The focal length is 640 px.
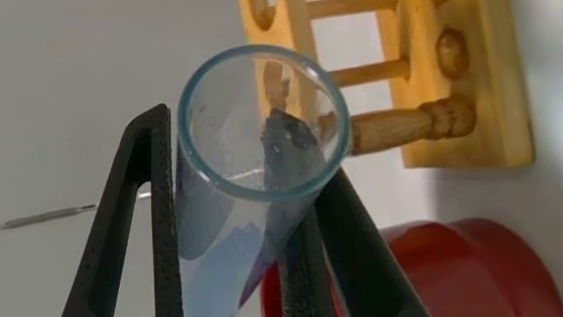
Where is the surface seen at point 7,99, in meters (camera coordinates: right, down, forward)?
(-0.175, -0.038, 0.383)

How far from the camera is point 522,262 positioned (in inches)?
10.10

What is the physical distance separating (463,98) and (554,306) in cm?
8.3

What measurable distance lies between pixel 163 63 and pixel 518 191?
0.243 meters

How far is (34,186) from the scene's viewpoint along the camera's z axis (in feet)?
1.279

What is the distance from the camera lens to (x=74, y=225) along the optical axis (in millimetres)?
400

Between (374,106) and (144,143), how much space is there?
238 millimetres

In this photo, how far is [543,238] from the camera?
25.8 cm

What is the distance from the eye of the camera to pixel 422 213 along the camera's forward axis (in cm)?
32.5

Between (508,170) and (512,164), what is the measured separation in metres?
0.017

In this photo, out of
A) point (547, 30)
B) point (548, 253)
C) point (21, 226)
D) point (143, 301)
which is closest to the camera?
point (547, 30)

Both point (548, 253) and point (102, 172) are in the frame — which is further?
point (102, 172)

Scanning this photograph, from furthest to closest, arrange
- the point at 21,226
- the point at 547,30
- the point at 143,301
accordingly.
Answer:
the point at 143,301 > the point at 21,226 > the point at 547,30

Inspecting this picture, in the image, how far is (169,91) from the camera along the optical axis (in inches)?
16.70

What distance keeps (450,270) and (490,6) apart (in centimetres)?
9.6

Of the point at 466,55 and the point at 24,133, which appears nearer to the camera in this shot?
the point at 466,55

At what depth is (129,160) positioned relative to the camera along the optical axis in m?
0.113

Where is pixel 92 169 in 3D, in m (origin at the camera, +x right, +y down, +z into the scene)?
(-0.125, 0.008, 0.404)

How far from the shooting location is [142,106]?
417mm

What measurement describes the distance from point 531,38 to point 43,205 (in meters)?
0.292

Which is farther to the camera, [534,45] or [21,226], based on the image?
[21,226]

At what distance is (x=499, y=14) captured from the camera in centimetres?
24.6

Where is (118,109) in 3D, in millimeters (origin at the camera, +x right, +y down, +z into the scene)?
(-109, -32, 410)
